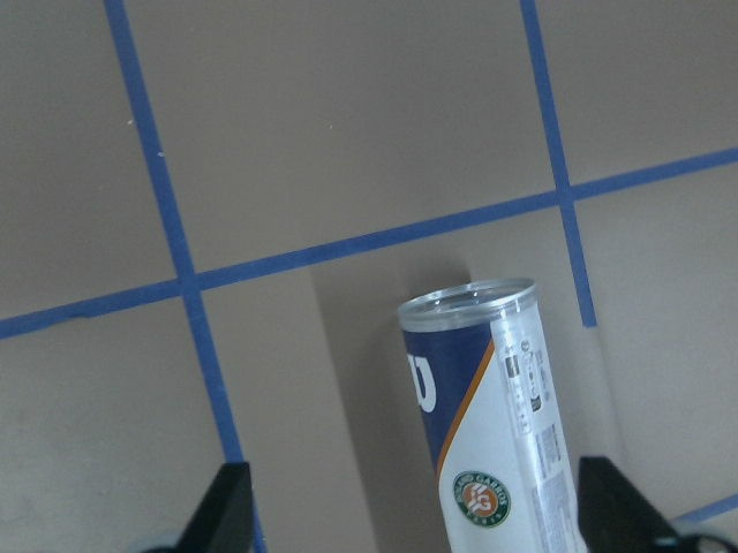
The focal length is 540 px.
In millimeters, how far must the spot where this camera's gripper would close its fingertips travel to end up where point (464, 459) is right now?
114

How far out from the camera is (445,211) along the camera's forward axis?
1.069 ft

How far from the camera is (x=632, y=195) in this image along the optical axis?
35.1cm

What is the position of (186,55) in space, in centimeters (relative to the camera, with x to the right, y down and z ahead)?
(-10.1, -12.2, 29.3)

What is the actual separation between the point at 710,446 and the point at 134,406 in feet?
1.239

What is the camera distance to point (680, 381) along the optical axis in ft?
1.193

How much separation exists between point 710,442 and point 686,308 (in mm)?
97

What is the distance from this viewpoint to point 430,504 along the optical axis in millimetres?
332

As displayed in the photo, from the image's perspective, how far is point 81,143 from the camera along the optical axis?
11.22 inches

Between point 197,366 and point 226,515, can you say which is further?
point 197,366

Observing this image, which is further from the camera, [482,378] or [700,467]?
[700,467]

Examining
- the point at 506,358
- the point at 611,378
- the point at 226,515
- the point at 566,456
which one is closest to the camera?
the point at 226,515

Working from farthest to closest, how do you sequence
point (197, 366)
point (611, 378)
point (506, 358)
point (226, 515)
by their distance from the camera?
point (611, 378), point (197, 366), point (506, 358), point (226, 515)

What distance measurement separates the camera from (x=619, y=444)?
1.169 ft

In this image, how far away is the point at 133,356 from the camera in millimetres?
294

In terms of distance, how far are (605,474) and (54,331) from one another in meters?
0.275

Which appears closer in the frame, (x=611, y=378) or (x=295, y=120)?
(x=295, y=120)

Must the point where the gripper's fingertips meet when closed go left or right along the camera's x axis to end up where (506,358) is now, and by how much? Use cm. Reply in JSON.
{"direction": "right", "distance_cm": 5.2}

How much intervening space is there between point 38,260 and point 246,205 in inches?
4.42

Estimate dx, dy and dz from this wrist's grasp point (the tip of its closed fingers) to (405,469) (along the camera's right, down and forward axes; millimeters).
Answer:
(9, 59, 168)

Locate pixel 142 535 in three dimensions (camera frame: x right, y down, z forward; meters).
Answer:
(-0.128, 0.144, 0.299)

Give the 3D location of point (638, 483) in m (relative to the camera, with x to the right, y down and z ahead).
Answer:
(0.181, 0.138, 0.361)

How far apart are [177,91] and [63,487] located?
8.86 inches

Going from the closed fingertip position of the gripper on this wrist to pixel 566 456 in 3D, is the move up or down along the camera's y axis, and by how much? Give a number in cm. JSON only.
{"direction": "down", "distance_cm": 3.4}

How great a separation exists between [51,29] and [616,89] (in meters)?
0.333

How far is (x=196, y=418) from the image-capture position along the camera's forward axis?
302mm

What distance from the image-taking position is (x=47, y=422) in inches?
11.30
